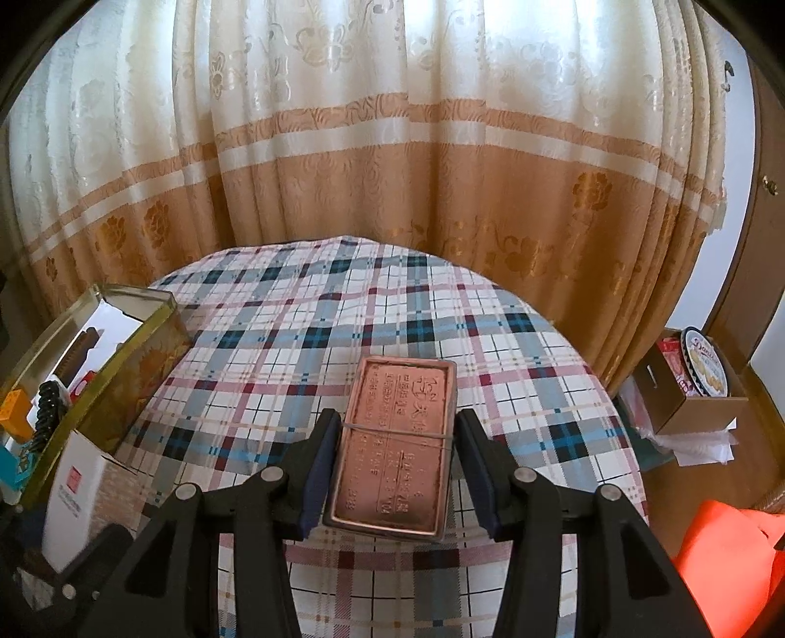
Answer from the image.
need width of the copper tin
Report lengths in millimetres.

~40 mm.

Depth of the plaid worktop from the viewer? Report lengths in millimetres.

~228 mm.

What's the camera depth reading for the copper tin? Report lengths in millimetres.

~105 mm.

